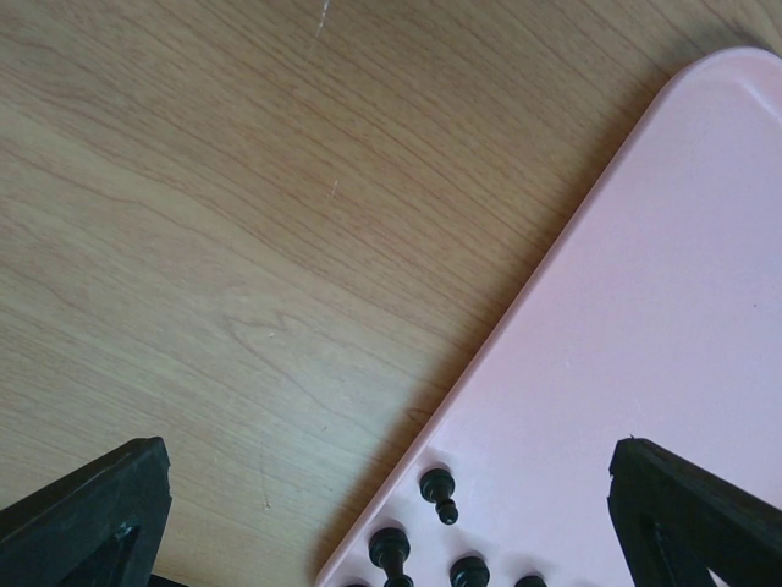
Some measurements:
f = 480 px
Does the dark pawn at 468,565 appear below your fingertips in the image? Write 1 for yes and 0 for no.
1
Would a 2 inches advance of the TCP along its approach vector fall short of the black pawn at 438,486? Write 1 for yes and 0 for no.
1
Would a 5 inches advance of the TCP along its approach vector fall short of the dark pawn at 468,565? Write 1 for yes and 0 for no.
0
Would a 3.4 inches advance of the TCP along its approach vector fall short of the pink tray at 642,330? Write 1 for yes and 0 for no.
1
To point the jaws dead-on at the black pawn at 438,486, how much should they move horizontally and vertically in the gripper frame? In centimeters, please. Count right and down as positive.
(2.1, 9.0)
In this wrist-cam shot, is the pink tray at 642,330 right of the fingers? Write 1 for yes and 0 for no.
1
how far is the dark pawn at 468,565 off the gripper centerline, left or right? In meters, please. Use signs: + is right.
0.038
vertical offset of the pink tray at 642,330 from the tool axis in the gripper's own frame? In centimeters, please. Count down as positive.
3.1
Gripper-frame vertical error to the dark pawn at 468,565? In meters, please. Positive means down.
0.141
